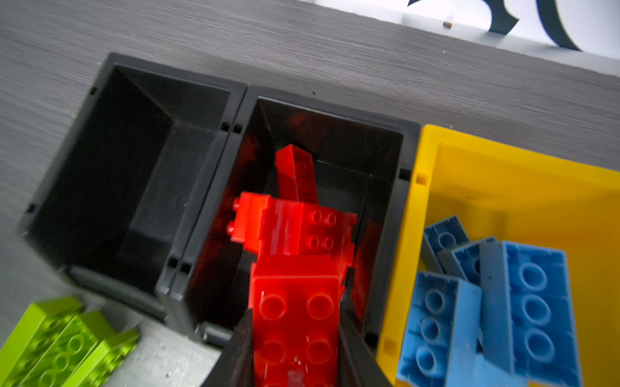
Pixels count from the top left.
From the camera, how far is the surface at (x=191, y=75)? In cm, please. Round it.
17
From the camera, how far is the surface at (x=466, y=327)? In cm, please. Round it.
12
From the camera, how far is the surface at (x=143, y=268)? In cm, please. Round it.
21
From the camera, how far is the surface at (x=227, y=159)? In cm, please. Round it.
14
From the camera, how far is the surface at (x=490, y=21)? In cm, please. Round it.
26
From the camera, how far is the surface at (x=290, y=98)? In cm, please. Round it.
15
